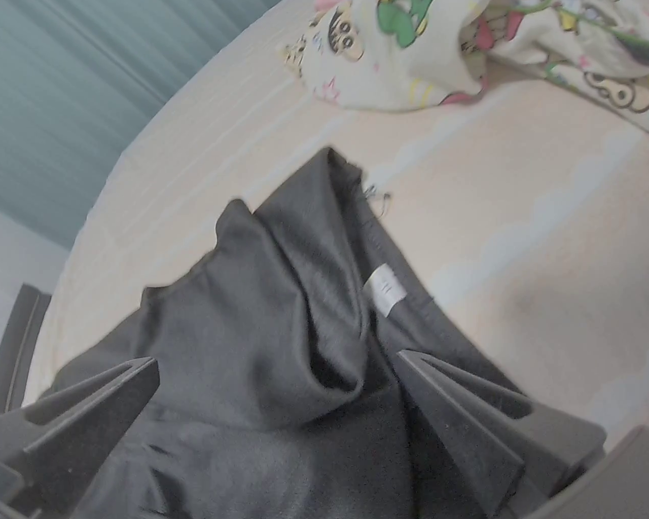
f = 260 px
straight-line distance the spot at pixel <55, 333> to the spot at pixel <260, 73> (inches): 27
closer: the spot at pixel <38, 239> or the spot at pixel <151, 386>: spot at pixel <151, 386>
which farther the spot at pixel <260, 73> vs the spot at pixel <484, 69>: spot at pixel <260, 73>
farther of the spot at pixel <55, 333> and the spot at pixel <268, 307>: spot at pixel <55, 333>
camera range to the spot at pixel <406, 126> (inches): 6
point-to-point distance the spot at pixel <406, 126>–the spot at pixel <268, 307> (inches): 6
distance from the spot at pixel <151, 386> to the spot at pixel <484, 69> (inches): 10
